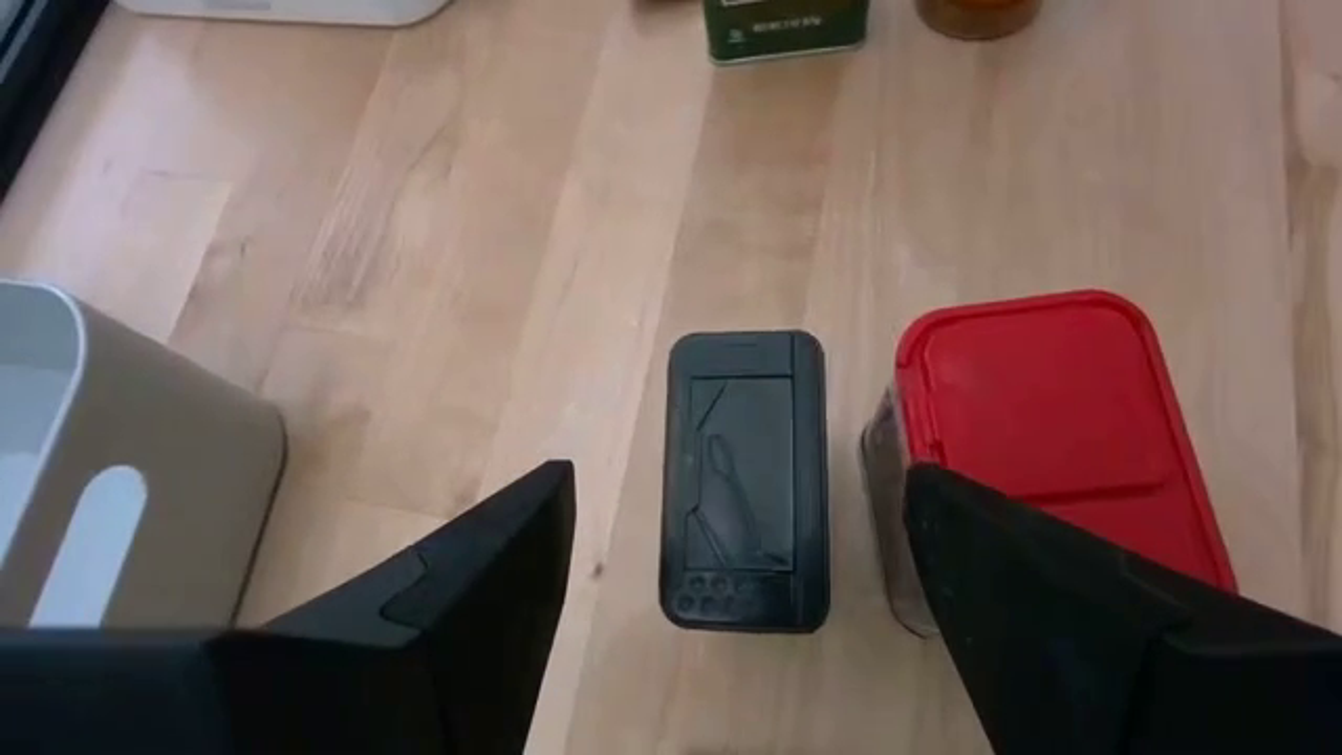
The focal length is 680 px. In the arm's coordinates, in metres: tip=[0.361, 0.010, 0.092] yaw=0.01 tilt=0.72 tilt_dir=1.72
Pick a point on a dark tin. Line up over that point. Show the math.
Dark tin: at (747, 481)
Where the gripper would land: (742, 519)
Error right in the image ≈ 0.001 m
Error up in the image ≈ 0.007 m
Image right, in the arm's axes = (cos(yaw), sin(yaw)) = (cos(0.01), sin(0.01)) = (1.000, 0.010)
Image up, in the arm's axes = (-sin(yaw), cos(yaw)) = (-0.010, 1.000)
Move = error right × image right + error up × image up = 0.001 × (1.000, 0.010) + 0.007 × (-0.010, 1.000) = (0.001, 0.007) m
Target = tip + move = (0.361, 0.010) + (0.001, 0.007) = (0.362, 0.017) m
Length of the move = √(0.001² + 0.007²) = 0.007 m
Lined up to begin with (within 0.02 m)? 0.007 < 0.02, so yes
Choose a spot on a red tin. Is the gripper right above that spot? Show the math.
Red tin: at (1059, 428)
Where the gripper would land: (742, 519)
Error right in the image ≈ 0.057 m
Error up in the image ≈ 0.014 m
Image right, in the arm's axes = (cos(yaw), sin(yaw)) = (cos(0.01), sin(0.01)) = (1.000, 0.010)
Image up, in the arm's axes = (-sin(yaw), cos(yaw)) = (-0.010, 1.000)
Move = error right × image right + error up × image up = 0.057 × (1.000, 0.010) + 0.014 × (-0.010, 1.000) = (0.057, 0.015) m
Target = tip + move = (0.361, 0.010) + (0.057, 0.015) = (0.418, 0.025) m
Length of the move = √(0.057² + 0.015²) = 0.059 m
Lined up (within 0.02 m)? 0.059 ≥ 0.02, so no
